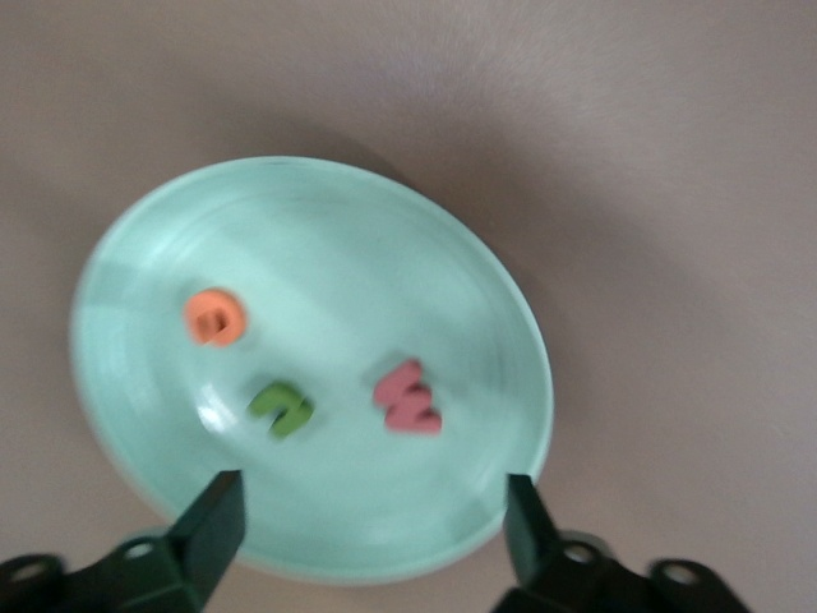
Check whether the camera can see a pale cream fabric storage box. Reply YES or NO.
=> NO
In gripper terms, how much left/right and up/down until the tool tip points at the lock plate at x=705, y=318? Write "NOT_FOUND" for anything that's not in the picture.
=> NOT_FOUND
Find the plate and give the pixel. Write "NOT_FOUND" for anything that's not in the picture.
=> x=321, y=244
